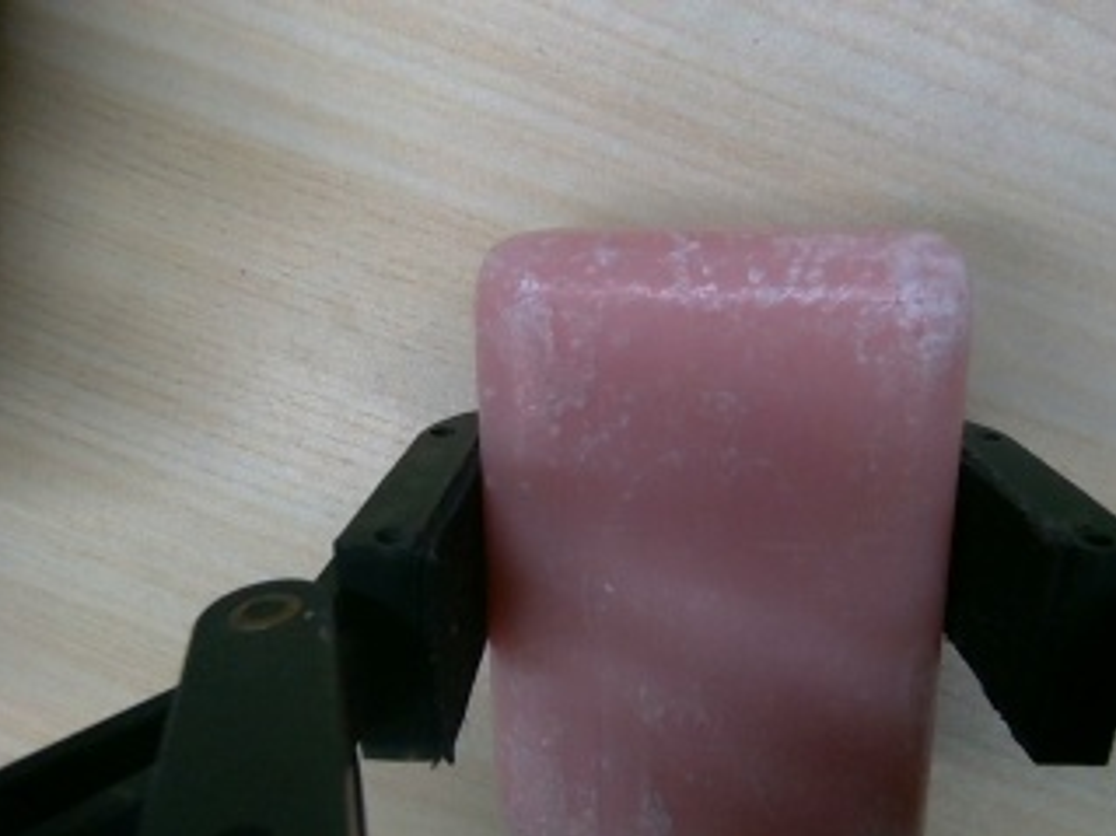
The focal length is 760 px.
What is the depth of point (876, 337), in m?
0.07
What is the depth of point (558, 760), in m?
0.08
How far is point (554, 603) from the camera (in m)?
0.07
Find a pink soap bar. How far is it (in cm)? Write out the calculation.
Pixel: (722, 369)
Edge pixels: (488, 535), (946, 535)
Size in pixels = 946 - 488 = 458 px
Actual size: about 4.4 cm
Distance from the camera = focal length * actual size / size in pixels = 760 * 4.4 / 458 = 7.3 cm
